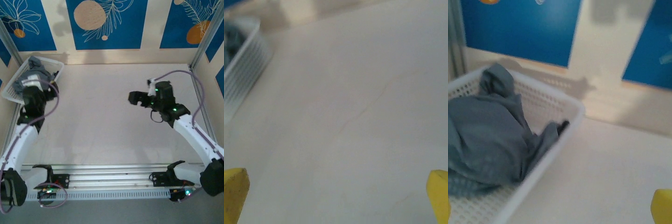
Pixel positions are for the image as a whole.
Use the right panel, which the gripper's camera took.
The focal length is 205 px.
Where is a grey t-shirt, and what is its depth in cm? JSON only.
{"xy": [474, 139], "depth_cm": 31.8}
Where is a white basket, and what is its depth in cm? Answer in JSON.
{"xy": [559, 132], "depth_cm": 34.9}
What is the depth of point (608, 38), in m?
0.408
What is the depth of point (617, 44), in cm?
41.2
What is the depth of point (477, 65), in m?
0.513
